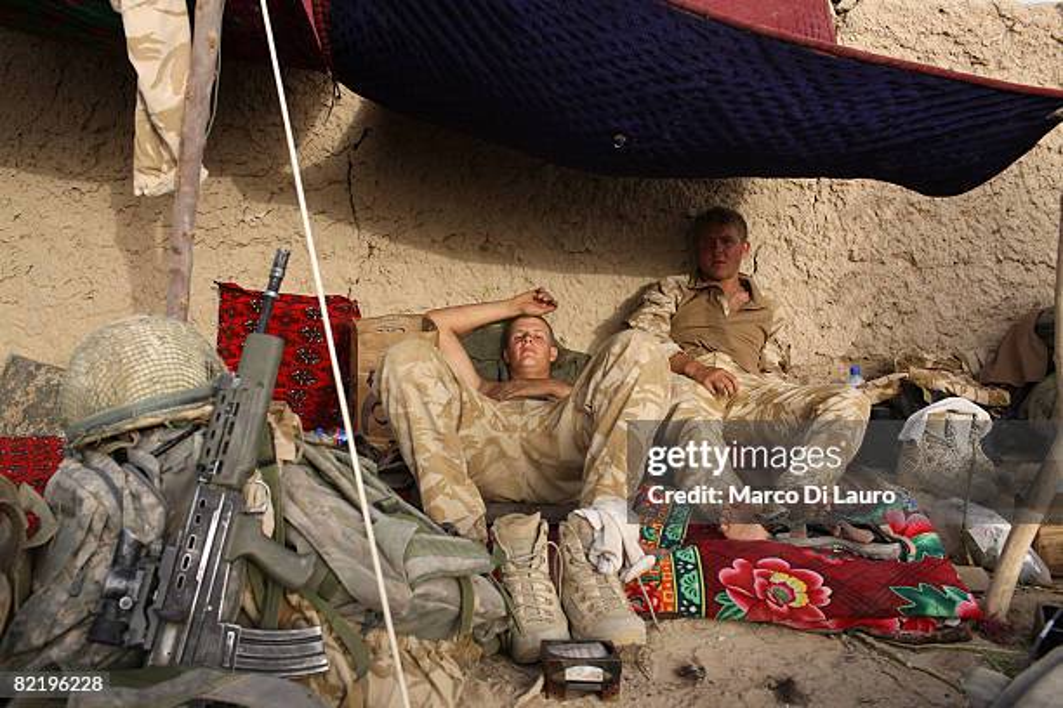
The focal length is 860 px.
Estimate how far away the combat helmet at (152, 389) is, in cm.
165.4
